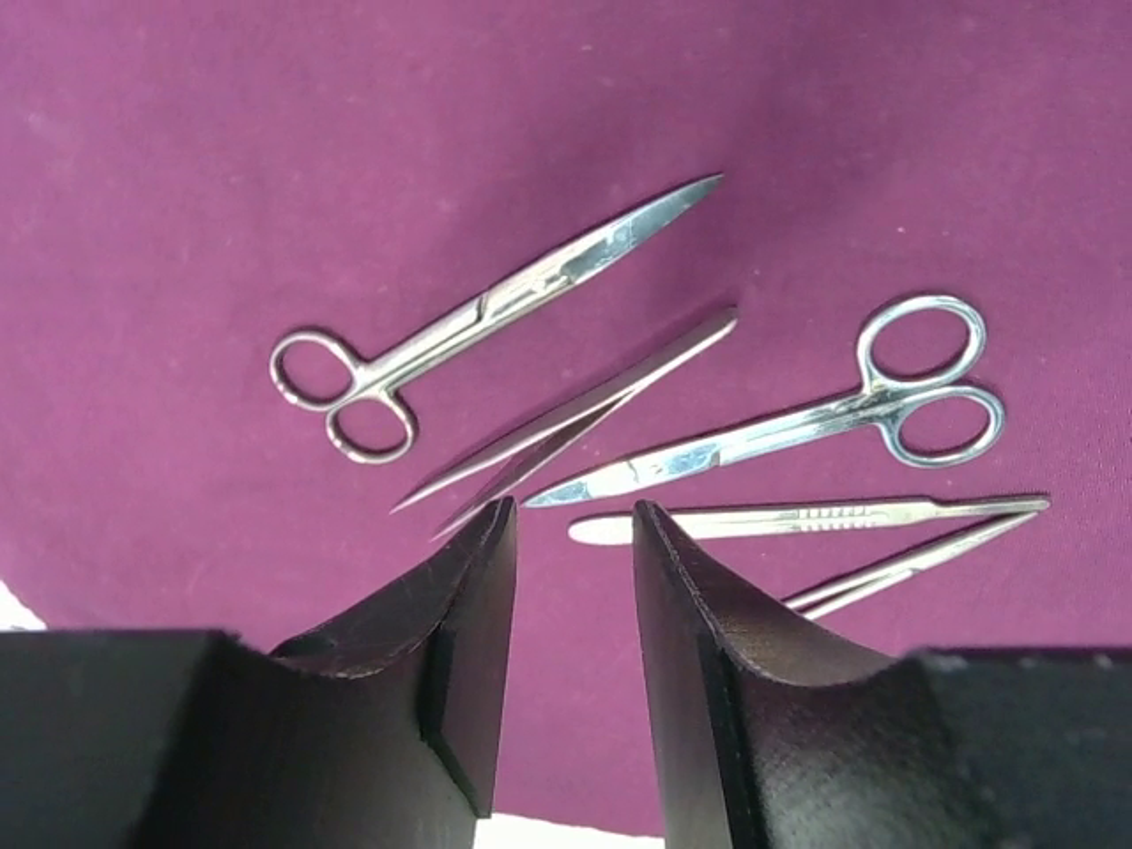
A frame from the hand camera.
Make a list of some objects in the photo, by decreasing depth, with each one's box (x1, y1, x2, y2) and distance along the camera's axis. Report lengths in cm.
- metal tweezers: [570, 495, 1049, 619], 22.7 cm
- silver scissors: [784, 511, 1036, 621], 22.7 cm
- silver scissors: [568, 495, 1051, 547], 22.2 cm
- metal tweezers: [391, 308, 738, 538], 20.6 cm
- silver scalpel handle: [672, 502, 930, 539], 20.3 cm
- silver scissors: [525, 294, 1005, 508], 17.6 cm
- silver scissors: [269, 175, 722, 463], 16.7 cm

